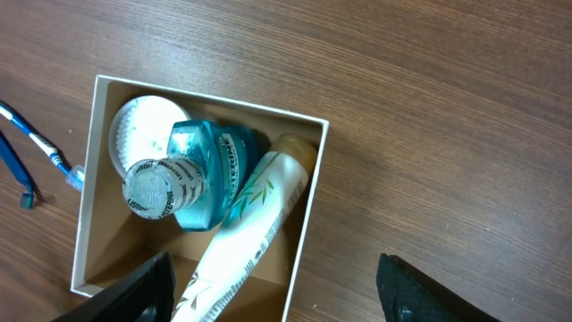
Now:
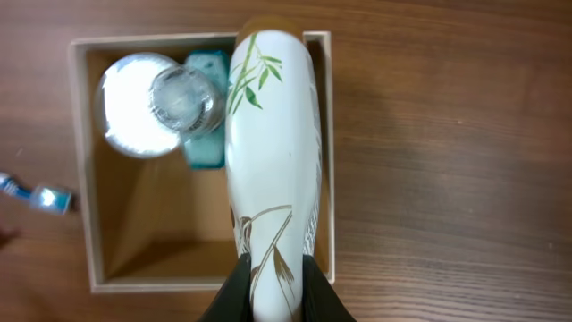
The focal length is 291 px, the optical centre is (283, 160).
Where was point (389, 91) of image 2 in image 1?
[421, 175]
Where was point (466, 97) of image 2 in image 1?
[503, 205]
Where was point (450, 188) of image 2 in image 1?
[456, 290]
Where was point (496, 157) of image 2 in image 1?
[518, 277]
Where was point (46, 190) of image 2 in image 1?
[81, 172]
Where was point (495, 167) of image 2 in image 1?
[513, 286]
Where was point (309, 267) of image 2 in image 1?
on the gripper
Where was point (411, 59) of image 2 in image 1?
[455, 149]
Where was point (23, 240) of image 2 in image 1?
[54, 206]
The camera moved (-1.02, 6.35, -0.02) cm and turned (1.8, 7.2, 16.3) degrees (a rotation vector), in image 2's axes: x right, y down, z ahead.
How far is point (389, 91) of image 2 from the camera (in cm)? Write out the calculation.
In image 1: (421, 175)
Lens distortion: small
Corrected for the turn = (421, 175) rotated by (-1.8, -7.2, -16.3) degrees = (379, 151)
Disparity in y = 151 - 91 = 60 px
Pixels from centre = 151 - 160 = -9 px
Depth = (focal length · move down - pixels from centre · move ahead) / disparity = (291 · 6.35 - (-9) · (-0.02)) / 60 = (1847.85 - 0.18) / 60 = 1847.67 / 60 = 30.8 cm
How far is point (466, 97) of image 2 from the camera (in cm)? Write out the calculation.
In image 1: (503, 205)
Lens distortion: small
Corrected for the turn = (503, 205) rotated by (-1.8, -7.2, -16.3) degrees = (456, 156)
Disparity in y = 156 - 97 = 59 px
Pixels from centre = 156 - 160 = -4 px
Depth = (focal length · move down - pixels from centre · move ahead) / disparity = (291 · 6.35 - (-4) · (-0.02)) / 59 = (1847.85 - 0.08) / 59 = 1847.77 / 59 = 31.3 cm
